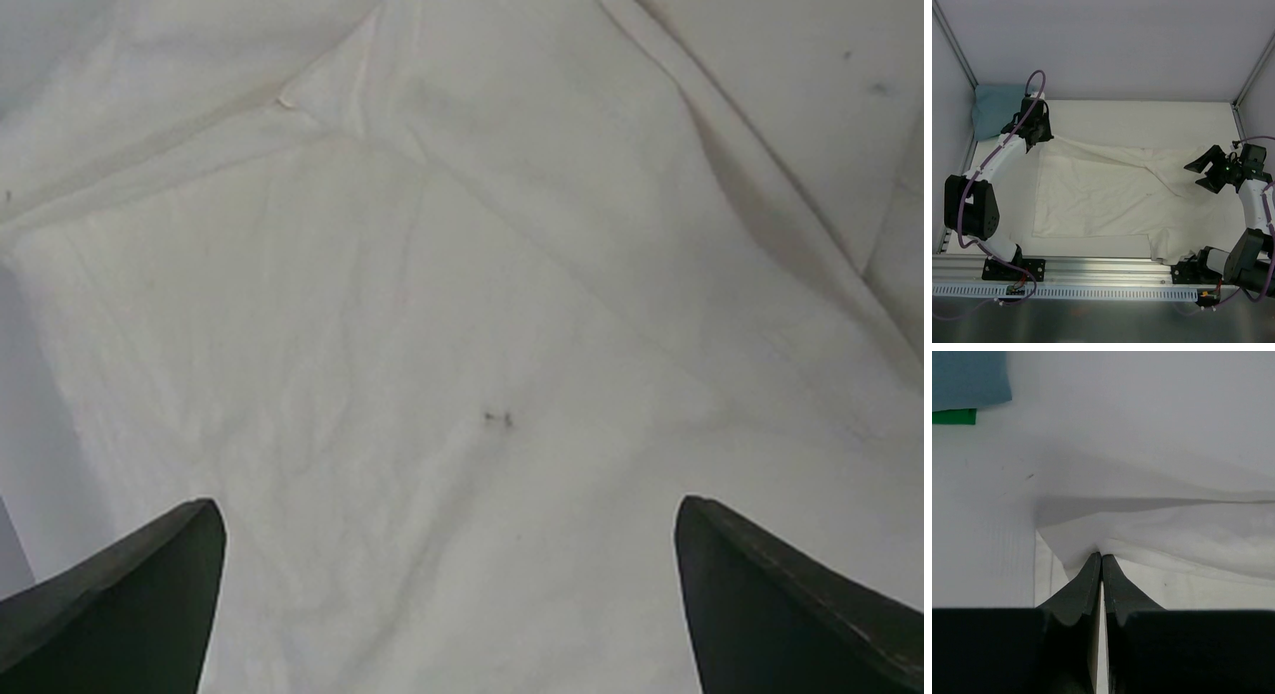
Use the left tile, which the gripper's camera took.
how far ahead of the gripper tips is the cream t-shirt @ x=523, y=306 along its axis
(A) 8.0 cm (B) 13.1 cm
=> B
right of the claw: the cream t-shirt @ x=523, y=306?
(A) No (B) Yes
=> B
